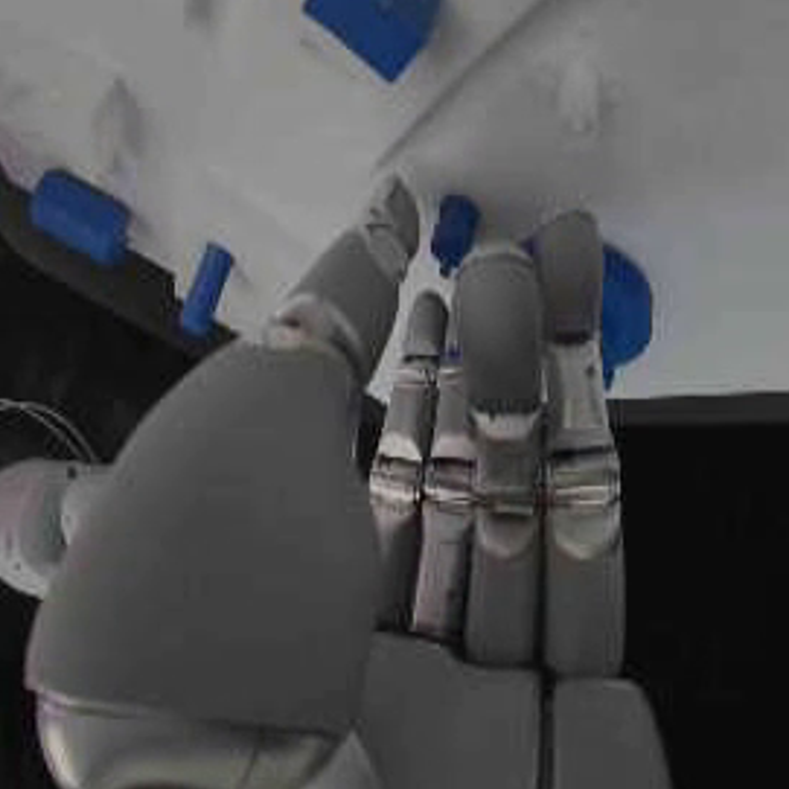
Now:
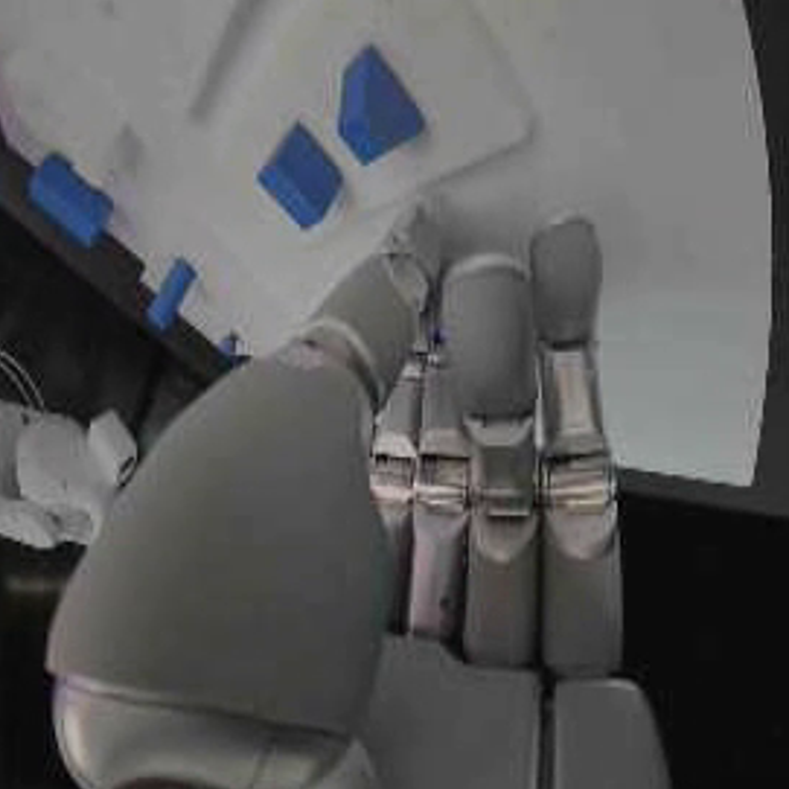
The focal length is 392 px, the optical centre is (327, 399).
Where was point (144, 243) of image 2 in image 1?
[168, 244]
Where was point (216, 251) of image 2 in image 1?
[252, 220]
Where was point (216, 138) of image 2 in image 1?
[230, 38]
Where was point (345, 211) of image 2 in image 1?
[434, 67]
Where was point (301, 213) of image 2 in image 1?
[378, 51]
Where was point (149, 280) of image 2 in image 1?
[180, 288]
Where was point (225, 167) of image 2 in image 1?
[247, 76]
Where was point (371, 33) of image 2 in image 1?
out of view
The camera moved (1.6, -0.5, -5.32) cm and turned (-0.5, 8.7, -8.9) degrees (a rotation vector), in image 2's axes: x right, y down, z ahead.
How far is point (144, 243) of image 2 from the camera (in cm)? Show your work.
Match in image 1: (168, 244)
Lens distortion: too large to triangulate
Depth by eye ≈ 27.7 cm
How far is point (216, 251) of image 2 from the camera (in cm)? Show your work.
Match in image 1: (252, 220)
Lens distortion: too large to triangulate
Depth by eye ≈ 21.3 cm
